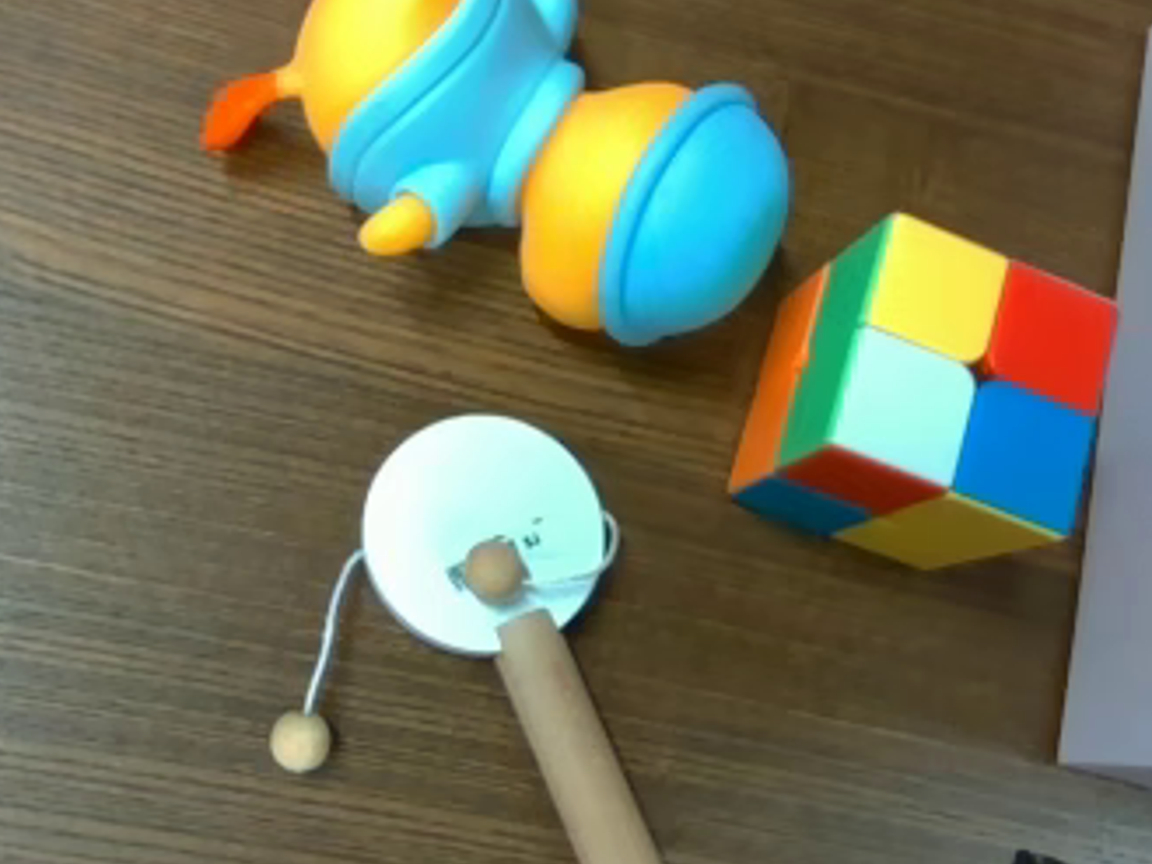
Could you estimate how far the wooden handle at (586, 785) is from the camera?
[A] 3 inches [B] 9 inches [C] 5 inches [D] 2 inches
[B]
What's the straight distance from the wooden handle at (586, 785) over to the colour cube at (922, 421)?
[A] 4 inches [B] 8 inches
[A]
Does the colour cube at (922, 421) measure less than 2 inches from side to side?
[A] No [B] Yes
[A]
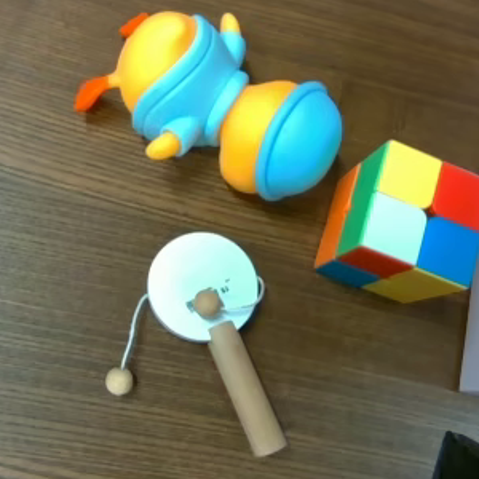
Could you estimate how far the colour cube at (399, 245) is from the camera?
[A] 8 inches [B] 6 inches
[A]
What's the straight distance from the wooden handle at (257, 417) over to the colour cube at (399, 245)?
[A] 6 inches [B] 11 inches [C] 4 inches
[C]
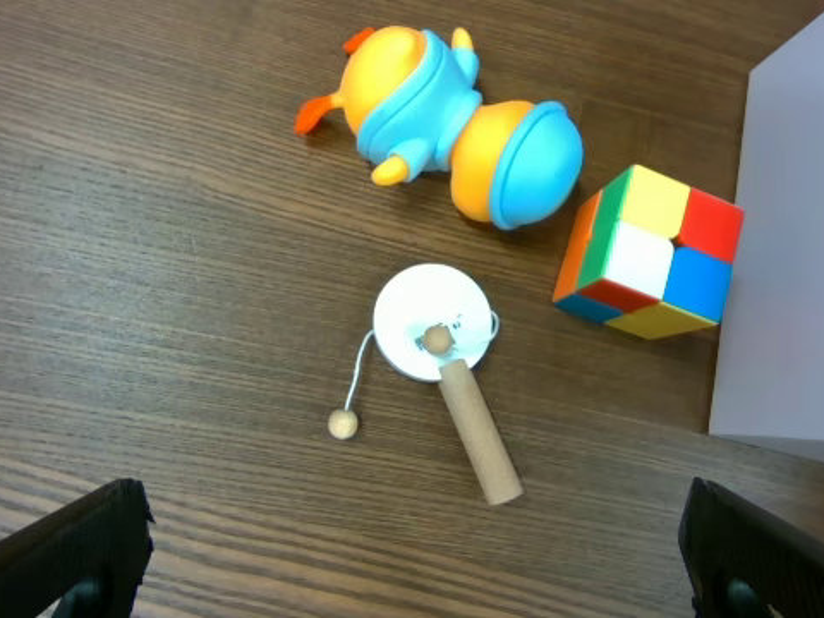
Could you estimate how far the wooden handle at (483, 445) is from the camera?
[A] 15 inches [B] 9 inches
[B]
What's the straight distance from the wooden handle at (483, 445) over to the colour cube at (644, 277)?
[A] 4 inches [B] 5 inches [C] 8 inches [D] 13 inches
[A]
